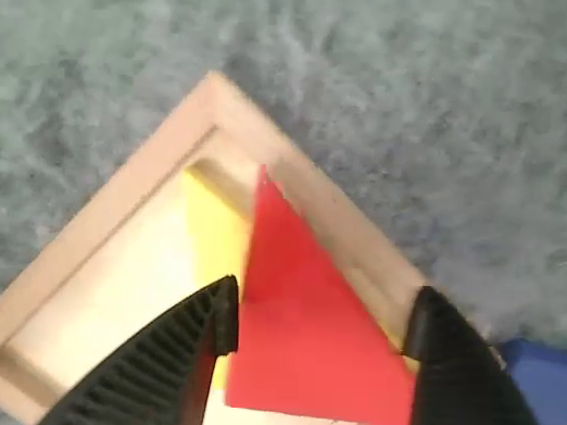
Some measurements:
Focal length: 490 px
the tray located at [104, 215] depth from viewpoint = 131 mm
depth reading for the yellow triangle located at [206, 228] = 131 mm
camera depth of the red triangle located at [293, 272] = 124 mm
